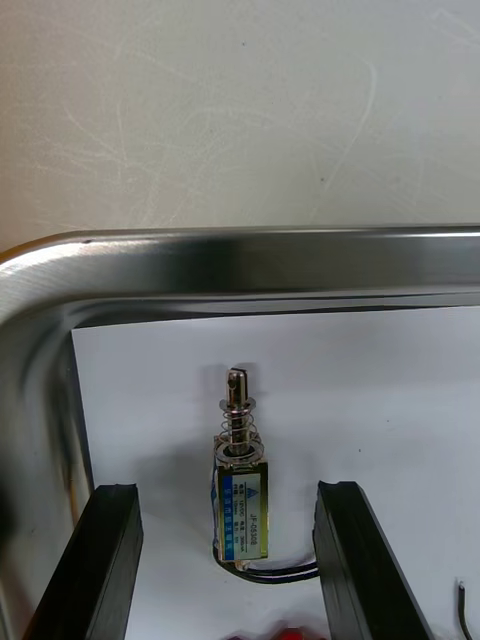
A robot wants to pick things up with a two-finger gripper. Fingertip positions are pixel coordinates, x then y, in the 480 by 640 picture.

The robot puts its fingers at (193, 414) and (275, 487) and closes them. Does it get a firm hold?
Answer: No

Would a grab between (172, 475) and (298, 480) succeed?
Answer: Yes

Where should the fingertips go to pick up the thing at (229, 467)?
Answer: [[172, 456], [297, 448]]

